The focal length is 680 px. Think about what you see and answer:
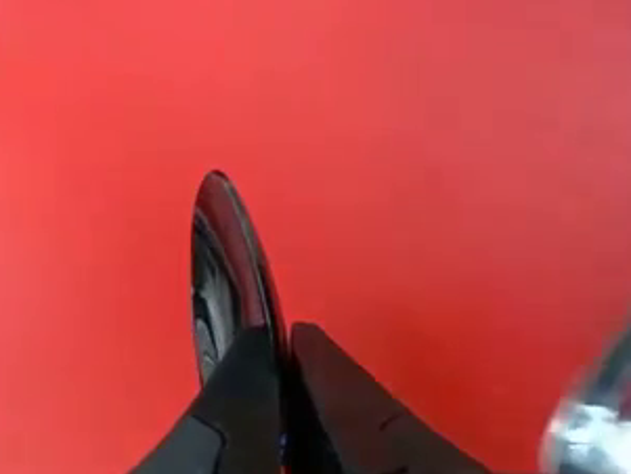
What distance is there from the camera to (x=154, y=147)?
0.635ft

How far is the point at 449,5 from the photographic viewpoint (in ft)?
0.510

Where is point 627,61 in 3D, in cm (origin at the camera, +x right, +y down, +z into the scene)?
(5.7, -3.3, 13.8)

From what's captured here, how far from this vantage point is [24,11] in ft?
0.757

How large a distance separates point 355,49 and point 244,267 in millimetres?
76

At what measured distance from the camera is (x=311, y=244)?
6.53 inches

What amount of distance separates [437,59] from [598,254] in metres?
0.053

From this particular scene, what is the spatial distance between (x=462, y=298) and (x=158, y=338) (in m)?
0.084

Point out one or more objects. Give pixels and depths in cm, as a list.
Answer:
- bowl [229, 282]: 11.6 cm

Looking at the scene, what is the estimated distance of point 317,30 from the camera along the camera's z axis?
17.1 cm

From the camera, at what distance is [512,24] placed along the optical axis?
0.149 metres

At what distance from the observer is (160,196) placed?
7.50 inches

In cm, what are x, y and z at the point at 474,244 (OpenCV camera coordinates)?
(3.2, 0.2, 14.8)

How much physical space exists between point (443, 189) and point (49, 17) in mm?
153

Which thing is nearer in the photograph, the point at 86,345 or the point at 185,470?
the point at 185,470

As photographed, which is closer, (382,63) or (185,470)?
(185,470)

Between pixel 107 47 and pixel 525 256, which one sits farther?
pixel 107 47

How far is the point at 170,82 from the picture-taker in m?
0.193
